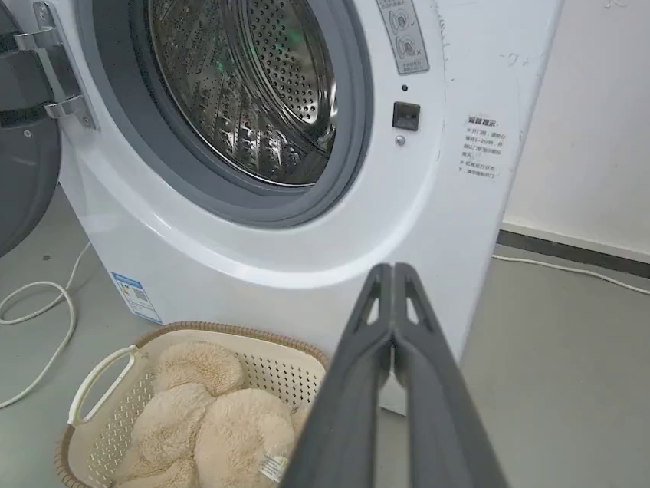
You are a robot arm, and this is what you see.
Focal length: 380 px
Input: How much farther off is pixel (84, 308) than pixel (635, 211) in mm?
Output: The offset in depth of pixel (84, 308) relative to pixel (635, 211) is 140 millimeters.
Input: How much farther off is the dark baseboard at pixel (584, 252) than pixel (218, 232) in mm?
Output: The offset in depth of the dark baseboard at pixel (584, 252) relative to pixel (218, 232) is 271 millimeters.
Input: How much farther off is pixel (572, 93) than pixel (216, 46) in mm?
Output: The offset in depth of pixel (572, 93) relative to pixel (216, 46) is 182 millimeters.
Input: How much farther off is pixel (77, 323) than pixel (75, 142) in mm?
Output: The offset in depth of pixel (77, 323) relative to pixel (75, 142) is 287 millimeters.
